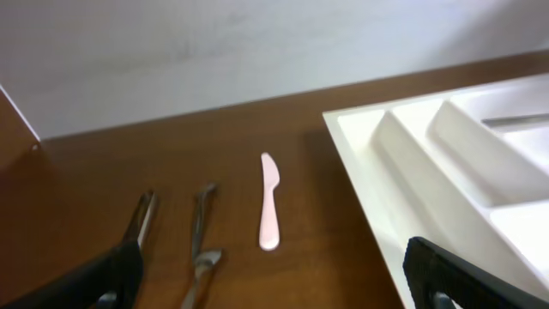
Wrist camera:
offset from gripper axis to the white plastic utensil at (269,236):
Left: 6 mm and down: 142 mm
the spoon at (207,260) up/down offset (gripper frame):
Down: 155 mm
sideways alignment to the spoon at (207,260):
Left: 72 mm
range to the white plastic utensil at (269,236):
305 mm
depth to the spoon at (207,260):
291 mm
